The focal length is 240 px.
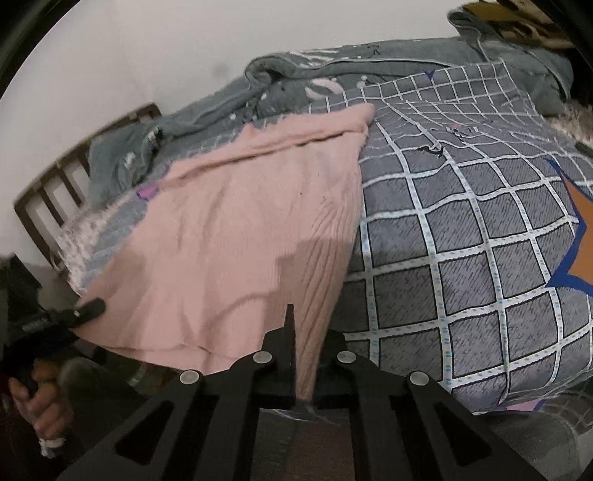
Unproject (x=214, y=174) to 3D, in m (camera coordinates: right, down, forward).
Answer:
(-0.120, -0.098, 0.321)

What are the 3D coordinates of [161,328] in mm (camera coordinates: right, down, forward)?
(-120, 76, 173)

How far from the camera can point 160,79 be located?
0.927 meters

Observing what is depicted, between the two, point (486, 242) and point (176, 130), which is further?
point (176, 130)

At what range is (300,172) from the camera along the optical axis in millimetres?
224

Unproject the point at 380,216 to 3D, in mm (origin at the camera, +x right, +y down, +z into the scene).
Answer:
(59, -17, 159)

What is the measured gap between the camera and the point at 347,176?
7.40 inches

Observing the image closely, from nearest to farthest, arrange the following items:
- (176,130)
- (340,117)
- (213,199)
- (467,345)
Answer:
(467,345) < (213,199) < (340,117) < (176,130)

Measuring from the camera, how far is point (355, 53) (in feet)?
1.556

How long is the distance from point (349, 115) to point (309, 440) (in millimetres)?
659

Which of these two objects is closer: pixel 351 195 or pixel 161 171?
pixel 351 195

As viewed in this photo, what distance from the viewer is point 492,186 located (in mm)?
127

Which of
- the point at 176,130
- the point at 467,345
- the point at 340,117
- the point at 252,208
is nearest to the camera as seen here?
the point at 467,345

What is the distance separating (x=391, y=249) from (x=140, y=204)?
491mm

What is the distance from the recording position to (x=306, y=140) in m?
0.303

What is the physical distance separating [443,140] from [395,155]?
5.9cm

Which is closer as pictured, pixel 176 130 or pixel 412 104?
pixel 412 104

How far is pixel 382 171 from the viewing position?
7.25 inches

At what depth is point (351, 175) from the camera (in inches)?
7.40

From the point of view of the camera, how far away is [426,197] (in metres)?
0.151

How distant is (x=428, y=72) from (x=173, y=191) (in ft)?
1.885

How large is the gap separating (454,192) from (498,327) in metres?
0.099

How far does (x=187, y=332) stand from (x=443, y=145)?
0.277 metres
